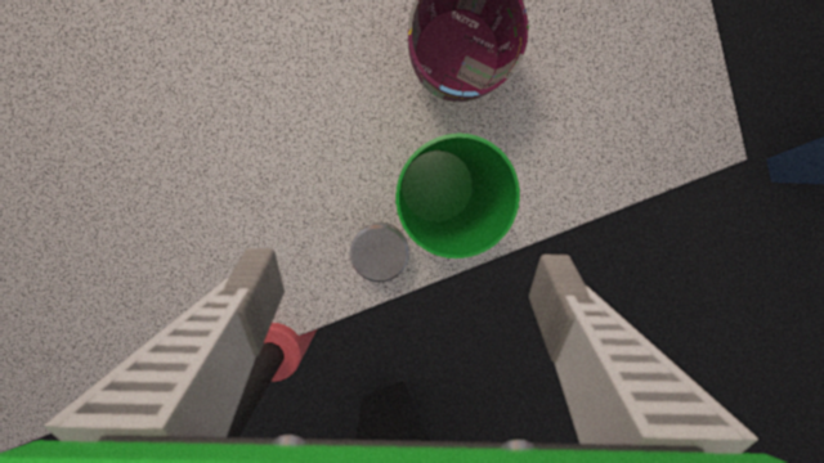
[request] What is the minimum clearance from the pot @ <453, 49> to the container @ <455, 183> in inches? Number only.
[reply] 2.2
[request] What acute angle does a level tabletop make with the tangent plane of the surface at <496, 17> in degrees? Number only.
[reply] 81
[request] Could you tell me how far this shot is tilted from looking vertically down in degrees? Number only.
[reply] 10
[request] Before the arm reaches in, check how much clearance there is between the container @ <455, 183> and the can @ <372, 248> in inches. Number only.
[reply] 1.1
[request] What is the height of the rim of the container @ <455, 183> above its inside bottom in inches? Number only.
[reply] 7.7
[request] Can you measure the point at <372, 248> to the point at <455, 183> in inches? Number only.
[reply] 6.0
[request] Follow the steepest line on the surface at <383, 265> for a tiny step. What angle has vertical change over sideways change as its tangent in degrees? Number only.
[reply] 0
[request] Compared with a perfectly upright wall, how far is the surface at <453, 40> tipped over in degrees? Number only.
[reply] 90
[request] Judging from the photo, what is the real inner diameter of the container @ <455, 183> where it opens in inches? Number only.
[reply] 4.3
